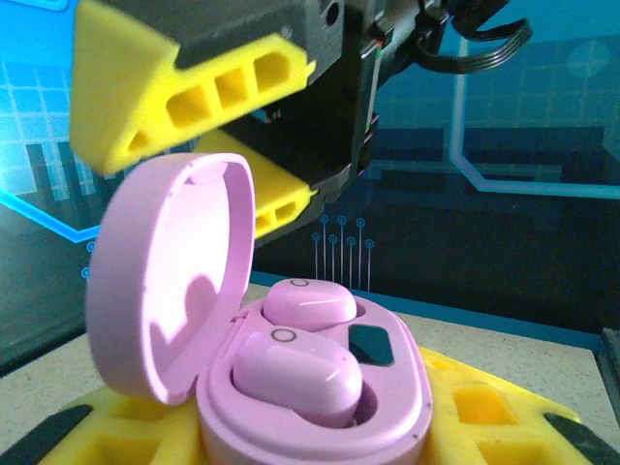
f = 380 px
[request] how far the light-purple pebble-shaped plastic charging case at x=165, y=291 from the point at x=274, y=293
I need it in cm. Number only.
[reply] 2.4
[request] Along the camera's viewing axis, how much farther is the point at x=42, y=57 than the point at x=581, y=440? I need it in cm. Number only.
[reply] 47.1
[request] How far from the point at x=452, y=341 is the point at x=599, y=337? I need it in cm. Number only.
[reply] 22.3
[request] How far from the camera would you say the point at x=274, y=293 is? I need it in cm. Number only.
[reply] 8.1
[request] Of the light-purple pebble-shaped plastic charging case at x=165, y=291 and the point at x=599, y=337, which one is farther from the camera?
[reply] point at x=599, y=337
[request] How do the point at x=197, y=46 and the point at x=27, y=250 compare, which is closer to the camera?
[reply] point at x=197, y=46
